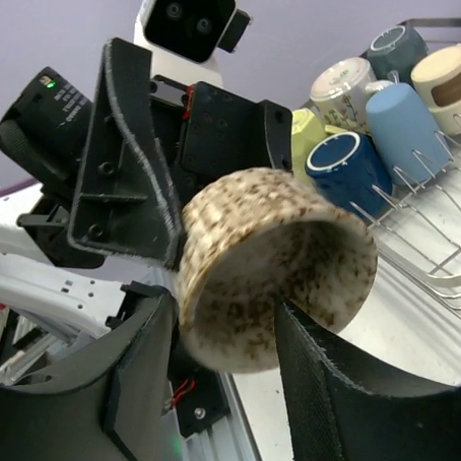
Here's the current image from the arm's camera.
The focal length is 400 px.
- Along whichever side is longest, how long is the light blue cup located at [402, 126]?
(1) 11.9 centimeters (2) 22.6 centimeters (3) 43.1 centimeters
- 1
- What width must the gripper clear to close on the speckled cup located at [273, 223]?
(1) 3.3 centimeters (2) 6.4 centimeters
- 2
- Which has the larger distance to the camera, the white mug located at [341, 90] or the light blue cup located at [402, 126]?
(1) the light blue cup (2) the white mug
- 2
